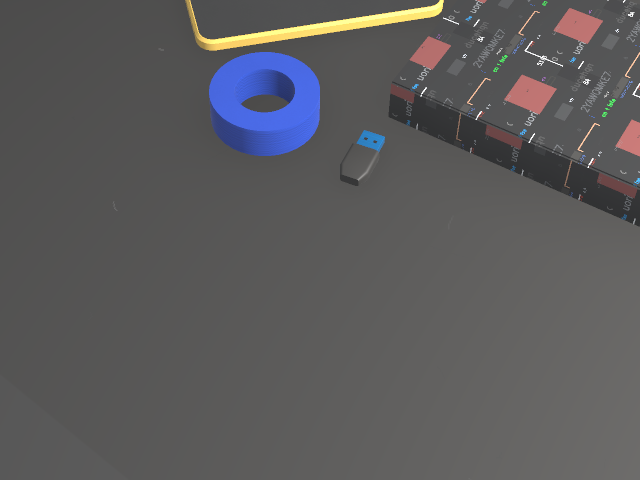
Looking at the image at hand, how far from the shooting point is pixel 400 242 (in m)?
0.61

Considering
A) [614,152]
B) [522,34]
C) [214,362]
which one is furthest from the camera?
[522,34]

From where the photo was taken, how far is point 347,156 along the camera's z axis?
0.64 metres

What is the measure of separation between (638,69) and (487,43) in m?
0.08

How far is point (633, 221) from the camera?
24.56 inches

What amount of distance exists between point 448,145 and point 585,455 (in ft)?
0.62

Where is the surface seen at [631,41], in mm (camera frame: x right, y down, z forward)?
(168, -107, 670)

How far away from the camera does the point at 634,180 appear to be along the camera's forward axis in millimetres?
609

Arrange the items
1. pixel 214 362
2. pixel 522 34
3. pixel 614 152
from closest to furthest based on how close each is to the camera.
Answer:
pixel 214 362
pixel 614 152
pixel 522 34

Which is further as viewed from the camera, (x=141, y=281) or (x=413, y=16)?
(x=413, y=16)

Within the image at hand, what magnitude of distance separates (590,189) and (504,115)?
5.7 centimetres

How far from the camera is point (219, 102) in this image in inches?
25.44

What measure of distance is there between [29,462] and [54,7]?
294 mm

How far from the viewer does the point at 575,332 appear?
0.58 meters

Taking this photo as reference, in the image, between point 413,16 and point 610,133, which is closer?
point 610,133

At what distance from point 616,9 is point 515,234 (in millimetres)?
156

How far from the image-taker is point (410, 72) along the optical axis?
2.141 ft

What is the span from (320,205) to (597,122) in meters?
0.15

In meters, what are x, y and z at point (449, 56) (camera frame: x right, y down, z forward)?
(0.069, -0.097, 0.661)

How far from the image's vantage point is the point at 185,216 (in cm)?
62.3

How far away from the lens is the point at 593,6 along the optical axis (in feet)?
2.26

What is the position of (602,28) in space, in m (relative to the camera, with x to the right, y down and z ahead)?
(0.154, -0.115, 0.676)

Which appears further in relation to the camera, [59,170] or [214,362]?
[59,170]
